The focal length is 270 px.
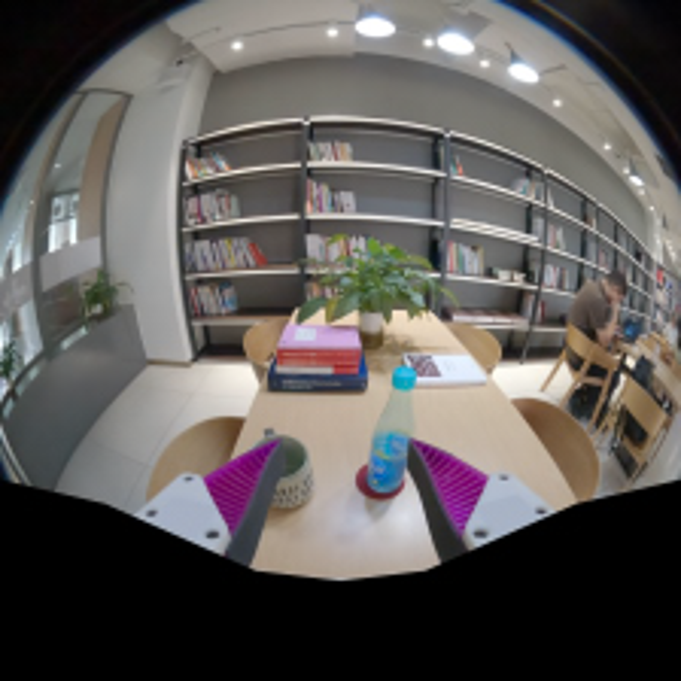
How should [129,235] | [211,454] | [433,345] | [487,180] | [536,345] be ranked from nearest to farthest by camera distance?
[211,454]
[433,345]
[129,235]
[487,180]
[536,345]

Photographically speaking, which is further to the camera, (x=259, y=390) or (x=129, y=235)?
(x=129, y=235)

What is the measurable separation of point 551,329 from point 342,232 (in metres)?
2.368

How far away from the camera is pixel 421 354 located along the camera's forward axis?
0.830 metres

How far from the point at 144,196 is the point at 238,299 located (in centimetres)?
139.1

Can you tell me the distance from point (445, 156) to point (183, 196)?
212.4 cm

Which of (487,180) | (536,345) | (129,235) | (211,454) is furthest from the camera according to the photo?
(536,345)

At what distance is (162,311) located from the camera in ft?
6.396

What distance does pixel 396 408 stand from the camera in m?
0.335

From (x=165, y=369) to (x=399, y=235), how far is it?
7.989ft

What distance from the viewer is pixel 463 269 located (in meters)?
2.033

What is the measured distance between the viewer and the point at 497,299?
7.781ft

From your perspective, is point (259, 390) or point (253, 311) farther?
point (253, 311)

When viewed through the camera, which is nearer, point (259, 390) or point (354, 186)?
point (259, 390)

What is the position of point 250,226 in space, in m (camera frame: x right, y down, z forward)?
(-0.785, -0.981, 2.065)

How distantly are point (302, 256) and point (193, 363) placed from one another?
1.412m

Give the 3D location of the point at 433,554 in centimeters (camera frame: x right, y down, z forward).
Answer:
(13.5, 31.7, 27.2)

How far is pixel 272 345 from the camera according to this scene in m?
1.158

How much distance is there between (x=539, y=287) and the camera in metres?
1.958

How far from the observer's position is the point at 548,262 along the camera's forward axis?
2094mm

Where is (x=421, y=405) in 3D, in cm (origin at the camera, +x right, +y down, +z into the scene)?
(19.6, 16.3, 62.0)

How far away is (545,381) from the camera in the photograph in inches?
70.24

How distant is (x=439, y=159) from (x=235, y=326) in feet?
8.060
